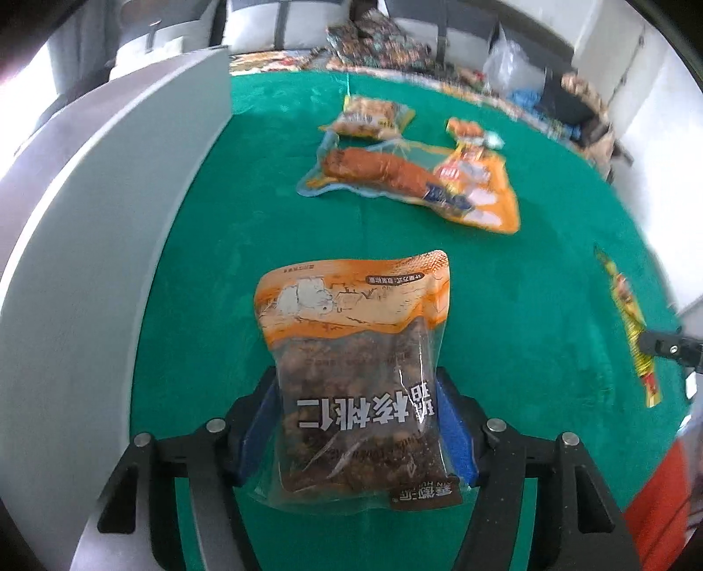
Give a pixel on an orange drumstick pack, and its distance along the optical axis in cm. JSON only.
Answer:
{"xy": [421, 180], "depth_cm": 18.6}

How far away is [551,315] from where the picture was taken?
0.573 ft

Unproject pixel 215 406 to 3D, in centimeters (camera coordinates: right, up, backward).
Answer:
(-7.0, -5.2, -11.6)

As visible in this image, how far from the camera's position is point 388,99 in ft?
1.04

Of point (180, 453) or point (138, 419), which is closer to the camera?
point (180, 453)

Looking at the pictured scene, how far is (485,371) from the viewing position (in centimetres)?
14.6

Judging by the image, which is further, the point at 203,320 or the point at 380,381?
the point at 203,320

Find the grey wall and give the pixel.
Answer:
(110,219)

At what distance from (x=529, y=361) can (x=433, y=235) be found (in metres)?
0.11

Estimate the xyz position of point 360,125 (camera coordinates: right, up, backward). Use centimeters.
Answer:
(0.5, 17.2, -22.3)

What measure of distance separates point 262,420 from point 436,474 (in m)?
0.07

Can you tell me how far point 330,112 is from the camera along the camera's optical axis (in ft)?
0.88

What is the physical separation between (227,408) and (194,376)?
25 millimetres

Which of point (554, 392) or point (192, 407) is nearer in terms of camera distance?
point (192, 407)

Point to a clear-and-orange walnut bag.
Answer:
(356,364)

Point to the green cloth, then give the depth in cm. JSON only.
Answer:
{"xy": [505, 286], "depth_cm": 17.9}

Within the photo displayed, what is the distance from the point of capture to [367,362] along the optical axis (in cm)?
11.4

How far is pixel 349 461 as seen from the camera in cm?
9.3

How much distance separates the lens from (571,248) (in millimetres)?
224

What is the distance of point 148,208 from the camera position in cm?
12.8

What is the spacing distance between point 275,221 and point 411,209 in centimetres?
10.3
